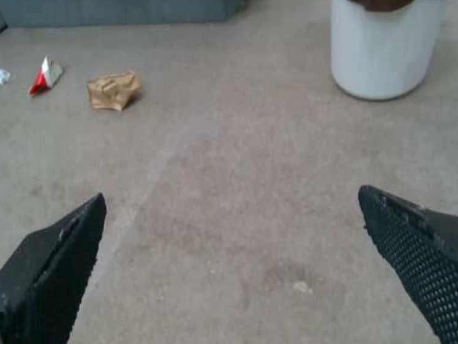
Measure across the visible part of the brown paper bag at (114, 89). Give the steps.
Actual size ≈ 10.6 cm
Opposite edges: (112, 74), (118, 110)
Size in the image = √((118 - 112)² + (110 - 74)²) = 36 px
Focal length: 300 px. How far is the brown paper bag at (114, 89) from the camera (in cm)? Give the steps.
Depth = focal length · actual size / size in the image = 300 · 10.6 / 36 = 88.3 cm
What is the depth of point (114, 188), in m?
0.670
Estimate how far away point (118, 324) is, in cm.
47.5
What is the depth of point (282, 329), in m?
0.416
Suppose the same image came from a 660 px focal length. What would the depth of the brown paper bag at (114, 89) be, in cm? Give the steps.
Depth = focal length · actual size / size in the image = 660 · 10.6 / 36 = 194.3 cm
